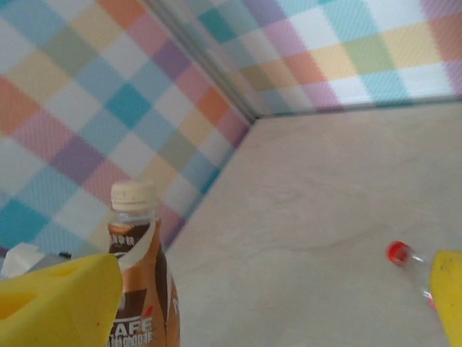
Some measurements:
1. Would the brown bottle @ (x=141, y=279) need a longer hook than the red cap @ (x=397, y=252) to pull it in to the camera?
no
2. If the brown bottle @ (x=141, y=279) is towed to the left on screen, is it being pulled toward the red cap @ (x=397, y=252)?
no
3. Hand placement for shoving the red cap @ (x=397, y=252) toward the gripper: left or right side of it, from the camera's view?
right
